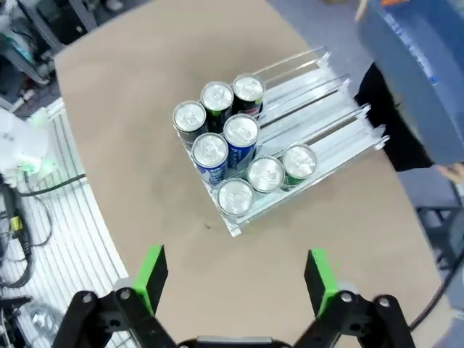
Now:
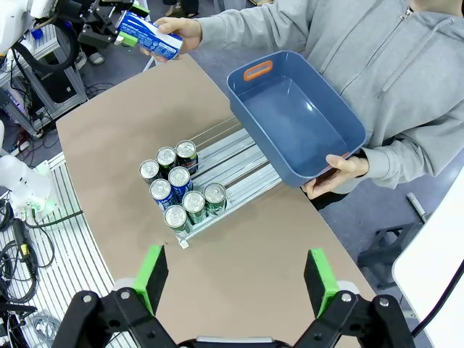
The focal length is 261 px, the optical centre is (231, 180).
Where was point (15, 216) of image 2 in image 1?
[5, 181]
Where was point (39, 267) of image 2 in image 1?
[35, 245]
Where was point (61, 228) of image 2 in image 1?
[62, 195]
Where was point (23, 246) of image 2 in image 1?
[14, 218]
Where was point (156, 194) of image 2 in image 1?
[204, 159]
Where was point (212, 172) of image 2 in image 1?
[276, 126]
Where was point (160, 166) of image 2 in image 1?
[207, 112]
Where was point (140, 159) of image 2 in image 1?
[172, 102]
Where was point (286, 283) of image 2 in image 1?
[363, 284]
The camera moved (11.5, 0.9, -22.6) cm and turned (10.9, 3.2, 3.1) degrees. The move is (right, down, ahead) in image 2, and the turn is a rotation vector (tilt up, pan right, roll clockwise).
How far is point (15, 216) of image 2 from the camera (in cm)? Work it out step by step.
Match in image 1: (5, 181)
Lens distortion: too large to triangulate
Depth by eye ~ 78.2 cm
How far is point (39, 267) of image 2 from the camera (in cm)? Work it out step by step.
Match in image 1: (35, 245)
Lens distortion: too large to triangulate
Depth by eye ~ 73.9 cm
